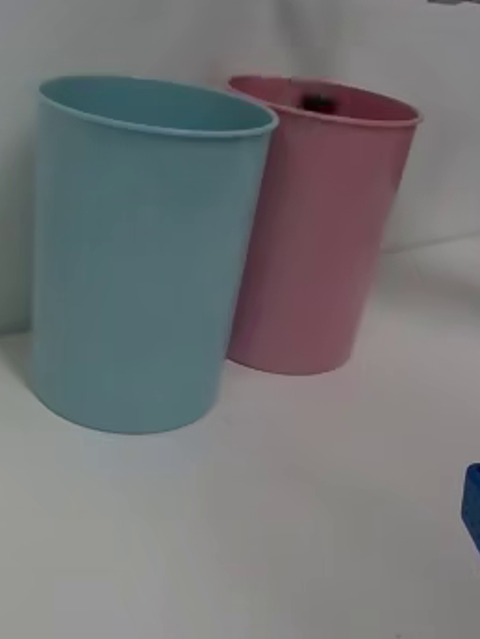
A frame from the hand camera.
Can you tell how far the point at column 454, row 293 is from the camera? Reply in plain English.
In camera coordinates, the point at column 454, row 293 has a depth of 81 cm.
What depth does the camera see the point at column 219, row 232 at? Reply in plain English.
The picture puts the point at column 219, row 232 at a depth of 45 cm.
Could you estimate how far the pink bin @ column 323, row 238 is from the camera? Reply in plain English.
Looking through the camera, the pink bin @ column 323, row 238 is about 54 cm away.
